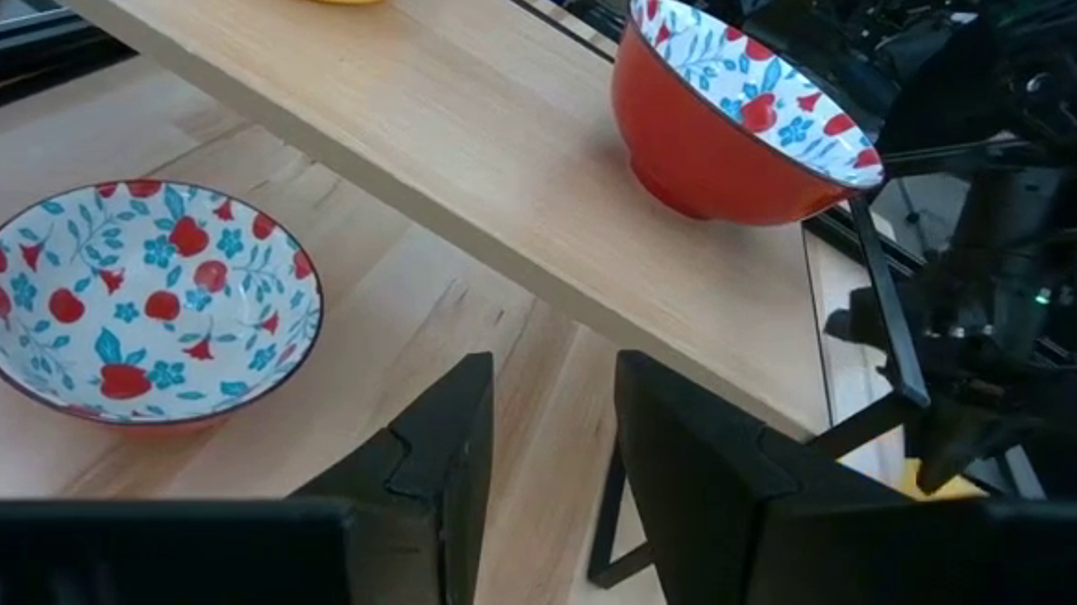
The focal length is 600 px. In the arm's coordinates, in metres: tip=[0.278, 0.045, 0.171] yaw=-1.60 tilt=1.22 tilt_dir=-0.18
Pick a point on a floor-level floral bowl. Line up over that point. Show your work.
Floor-level floral bowl: pixel (145, 300)
Spot straight below the gripper: below the image
Gap right in the image ≈ -0.124 m
Gap up in the image ≈ 0.127 m
Image right, in the arm's axes = (cos(yaw), sin(yaw)) = (cos(-1.60), sin(-1.60)) = (-0.029, -1.000)
Image up, in the arm's axes = (-sin(yaw), cos(yaw)) = (1.000, -0.029)
Move = gap right × image right + gap up × image up = -0.124 × (-0.029, -1.000) + 0.127 × (1.000, -0.029) = (0.131, 0.120) m
New position = tip + move = (0.278, 0.045) + (0.131, 0.120) = (0.409, 0.165) m
Distance to move = √(0.131² + 0.120²) = 0.178 m
Lined up already (within 0.02 m)? 0.178 ≥ 0.02, so no
